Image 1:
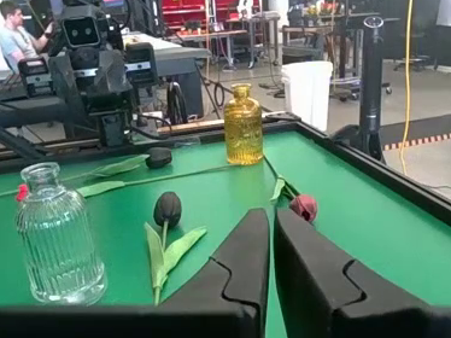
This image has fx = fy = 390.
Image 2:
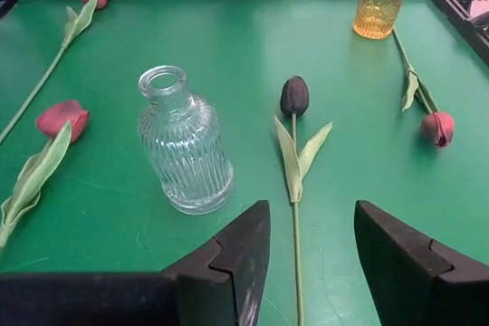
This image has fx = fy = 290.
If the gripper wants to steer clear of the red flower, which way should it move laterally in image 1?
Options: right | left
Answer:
left
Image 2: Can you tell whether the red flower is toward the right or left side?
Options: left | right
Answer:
left
